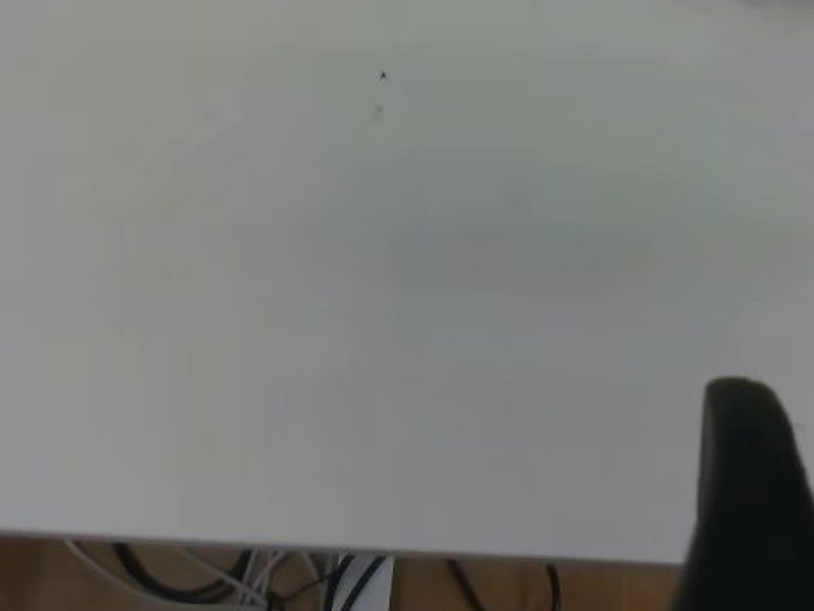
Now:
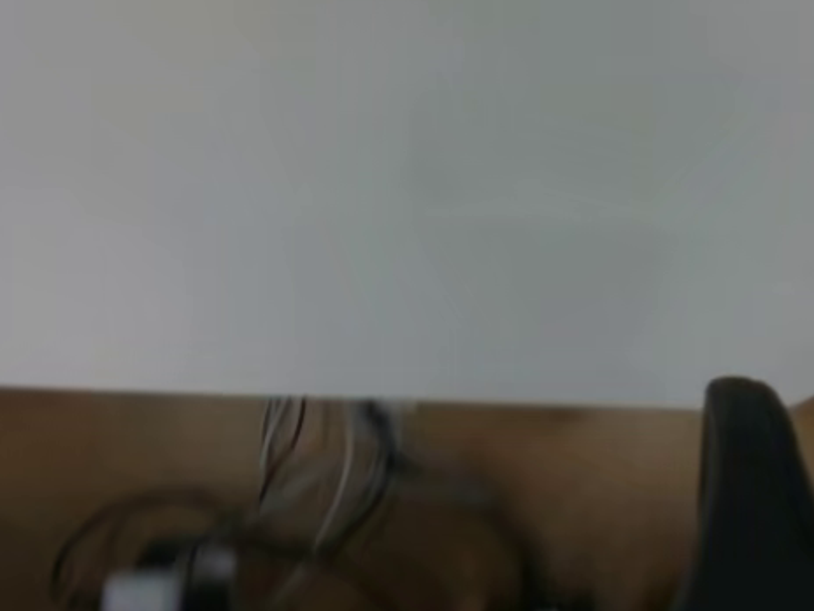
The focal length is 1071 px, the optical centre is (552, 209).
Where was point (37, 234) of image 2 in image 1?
[17, 369]
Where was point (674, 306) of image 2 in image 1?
[653, 452]
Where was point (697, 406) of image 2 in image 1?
[677, 557]
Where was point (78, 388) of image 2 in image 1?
[37, 527]
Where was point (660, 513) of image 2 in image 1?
out of view
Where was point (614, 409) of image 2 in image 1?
[592, 561]
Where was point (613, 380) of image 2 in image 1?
[591, 527]
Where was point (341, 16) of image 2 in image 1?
[337, 172]
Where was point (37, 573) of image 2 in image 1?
out of view
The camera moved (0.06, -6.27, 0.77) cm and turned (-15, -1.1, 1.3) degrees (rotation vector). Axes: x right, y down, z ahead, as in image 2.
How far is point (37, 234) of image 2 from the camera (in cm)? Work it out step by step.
Same point in image 1: (17, 369)
Lens distortion: small
Without the rotation = (17, 369) rotated by (15, 1.1, -1.3) degrees = (46, 98)
Parallax in y = 98 − 234 = -136 px
Pixels from centre = 98 − 209 = -111 px
Depth = (focal length × move down − pixels from centre × move ahead) ÷ parallax = (1071 × (-6.27) − (-111) × 0.77) ÷ (-136) = (-6715.17 − (-85.47)) ÷ (-136) = -6629.7 ÷ (-136) = 48.7 cm
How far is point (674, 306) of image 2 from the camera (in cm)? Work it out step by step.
Same point in image 1: (653, 452)
Lens distortion: small
Without the rotation = (653, 452) rotated by (15, 1.1, -1.3) degrees = (673, 165)
Parallax in y = 165 − 306 = -141 px
Pixels from centre = 165 − 209 = -44 px
Depth = (focal length × move down − pixels from centre × move ahead) ÷ parallax = (1071 × (-6.27) − (-44) × 0.77) ÷ (-141) = (-6715.17 − (-33.88)) ÷ (-141) = -6681.29 ÷ (-141) = 47.4 cm
